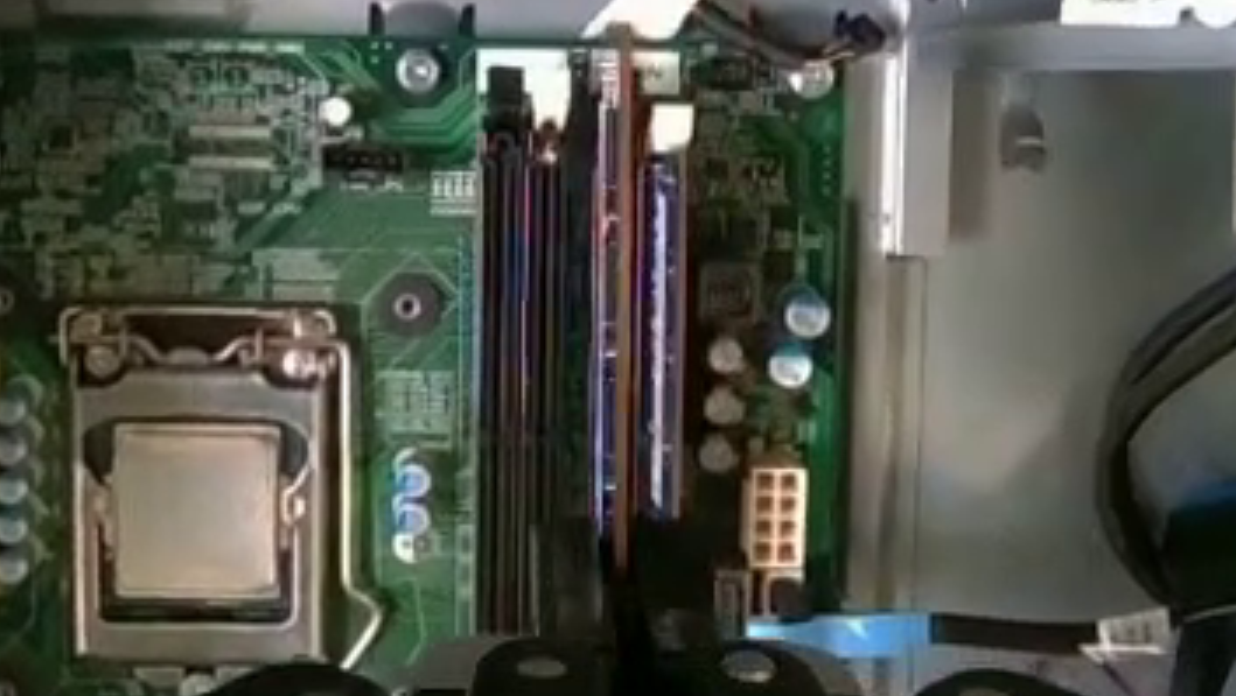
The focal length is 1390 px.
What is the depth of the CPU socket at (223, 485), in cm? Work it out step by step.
Physical size ≈ 5.0 cm
Endpoints: (75, 492), (351, 479)
Size in the image = √((351 − 75)² + (492 − 479)²) = 276 px
Distance from the camera = focal length × physical size / size in the image = 1390 × 5.0 / 276 = 25.2 cm
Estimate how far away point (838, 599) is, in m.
0.26
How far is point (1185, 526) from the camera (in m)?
0.27
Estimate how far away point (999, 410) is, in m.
0.28
